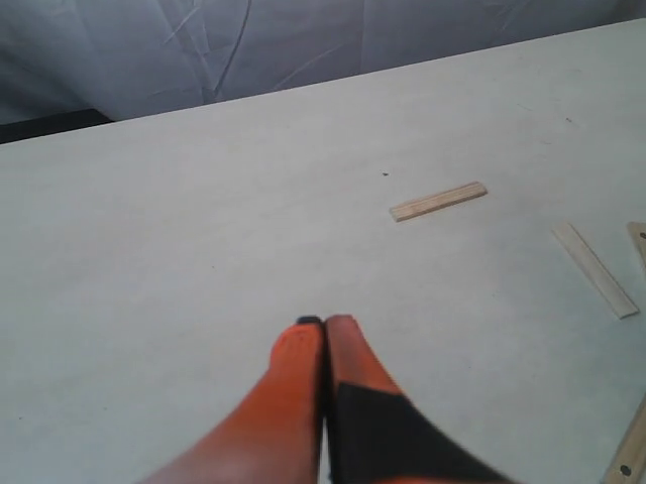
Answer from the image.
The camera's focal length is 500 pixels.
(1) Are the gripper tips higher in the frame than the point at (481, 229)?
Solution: No
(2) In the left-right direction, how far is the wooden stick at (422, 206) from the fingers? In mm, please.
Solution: Right 108 mm
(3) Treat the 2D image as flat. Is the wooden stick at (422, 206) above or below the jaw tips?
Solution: Above
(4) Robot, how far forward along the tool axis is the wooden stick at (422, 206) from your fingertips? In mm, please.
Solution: 411 mm
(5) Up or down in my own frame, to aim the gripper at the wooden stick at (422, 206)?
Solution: Down
